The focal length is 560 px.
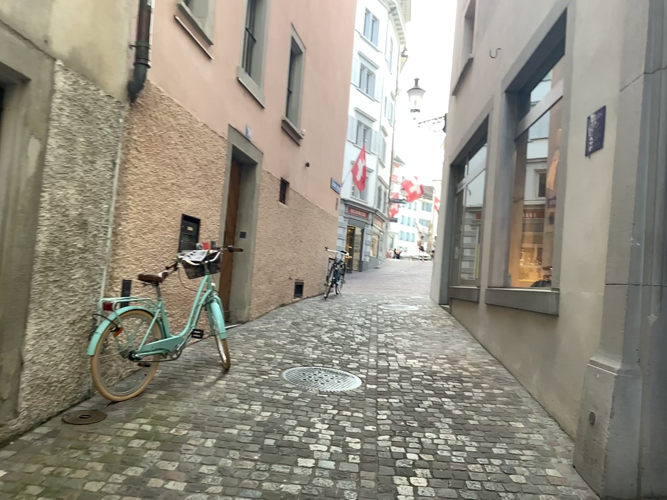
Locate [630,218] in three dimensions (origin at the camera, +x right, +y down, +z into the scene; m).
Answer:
(1.64, -0.17, 3.02)

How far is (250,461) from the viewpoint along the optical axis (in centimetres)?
305

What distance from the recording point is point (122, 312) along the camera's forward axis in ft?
12.8

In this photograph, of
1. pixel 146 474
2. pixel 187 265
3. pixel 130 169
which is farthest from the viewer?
pixel 187 265

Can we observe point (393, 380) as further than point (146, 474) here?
Yes

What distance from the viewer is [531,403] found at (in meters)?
4.29

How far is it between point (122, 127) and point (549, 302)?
3.53 meters

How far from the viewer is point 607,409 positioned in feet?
9.66

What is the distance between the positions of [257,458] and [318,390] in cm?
138

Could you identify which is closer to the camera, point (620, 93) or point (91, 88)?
point (620, 93)

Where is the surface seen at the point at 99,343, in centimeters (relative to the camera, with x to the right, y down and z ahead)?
(-165, 67, 399)

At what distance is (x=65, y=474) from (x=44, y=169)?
167 cm

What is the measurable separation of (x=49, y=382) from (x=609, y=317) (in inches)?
132

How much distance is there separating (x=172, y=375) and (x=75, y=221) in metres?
1.58

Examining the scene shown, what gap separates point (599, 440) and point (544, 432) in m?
0.77

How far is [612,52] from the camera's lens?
352cm

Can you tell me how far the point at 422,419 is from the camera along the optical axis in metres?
3.89

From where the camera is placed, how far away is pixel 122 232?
4.22 metres

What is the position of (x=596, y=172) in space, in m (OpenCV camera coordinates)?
(1.73, -0.50, 3.57)

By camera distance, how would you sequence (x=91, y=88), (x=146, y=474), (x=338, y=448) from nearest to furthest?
(x=146, y=474) < (x=338, y=448) < (x=91, y=88)

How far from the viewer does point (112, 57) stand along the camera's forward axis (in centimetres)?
388

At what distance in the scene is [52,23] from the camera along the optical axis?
3.19 metres
